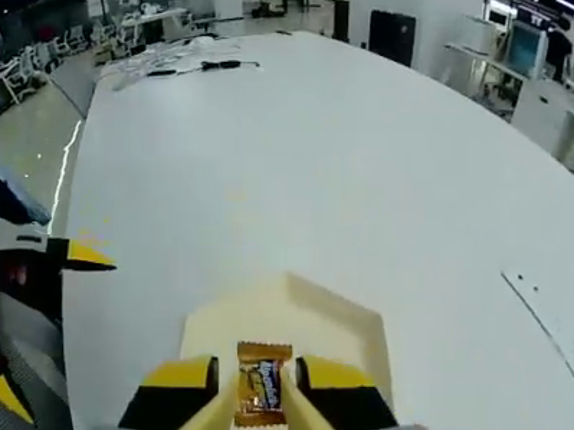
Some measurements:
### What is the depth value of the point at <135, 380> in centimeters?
25.2 centimetres

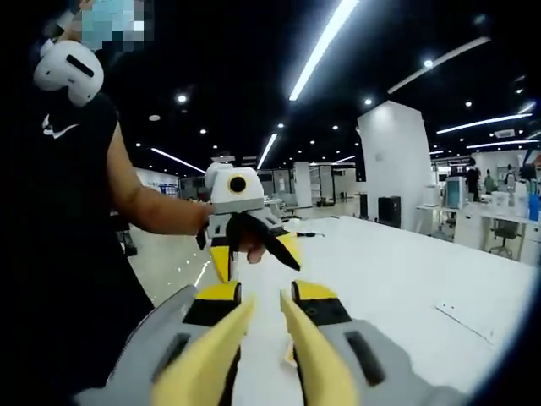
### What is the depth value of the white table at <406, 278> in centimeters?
47.9 centimetres

